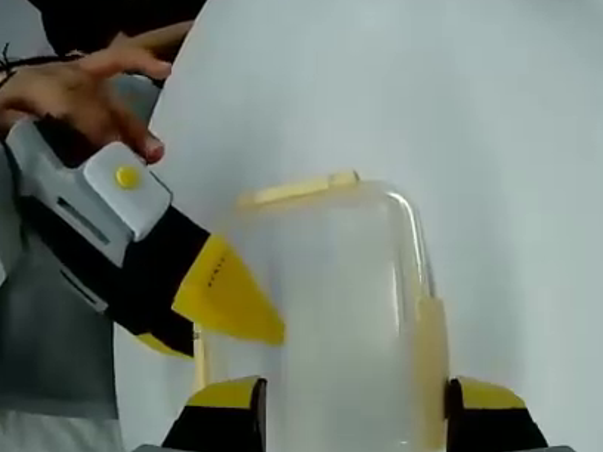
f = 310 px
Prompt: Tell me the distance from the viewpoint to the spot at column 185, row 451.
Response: 5.6 centimetres.

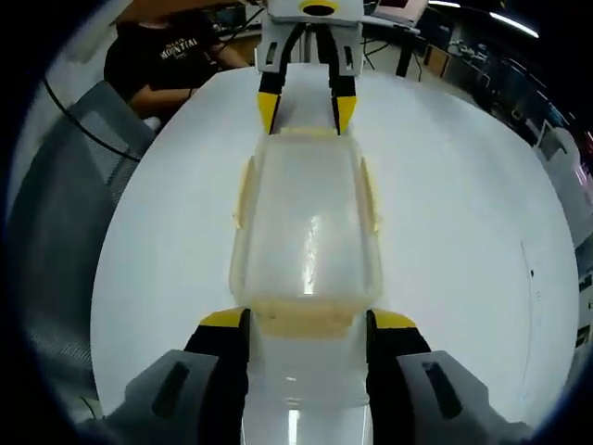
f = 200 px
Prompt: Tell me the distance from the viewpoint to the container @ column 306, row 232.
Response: 15.4 centimetres.

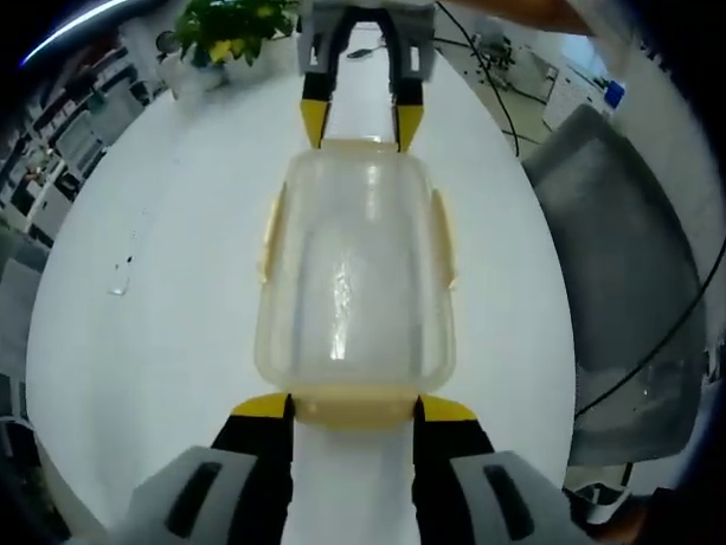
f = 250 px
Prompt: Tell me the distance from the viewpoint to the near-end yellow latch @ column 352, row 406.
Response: 10.5 centimetres.

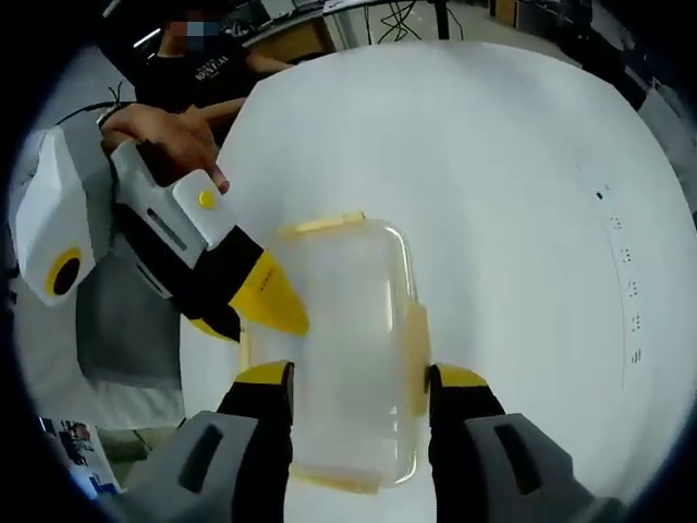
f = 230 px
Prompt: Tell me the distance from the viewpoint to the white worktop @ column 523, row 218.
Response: 18.2 centimetres.

